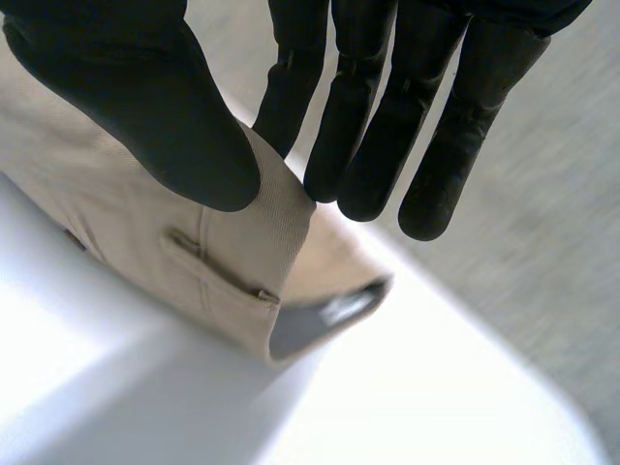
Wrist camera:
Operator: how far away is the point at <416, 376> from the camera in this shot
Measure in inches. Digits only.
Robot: 15.6
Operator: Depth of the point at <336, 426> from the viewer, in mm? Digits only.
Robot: 278
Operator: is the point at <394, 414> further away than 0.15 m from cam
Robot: yep
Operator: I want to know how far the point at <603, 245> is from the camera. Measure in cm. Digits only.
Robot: 50.6
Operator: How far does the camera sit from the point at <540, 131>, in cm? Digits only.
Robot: 51.4
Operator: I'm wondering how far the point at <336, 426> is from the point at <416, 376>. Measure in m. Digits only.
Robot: 0.150
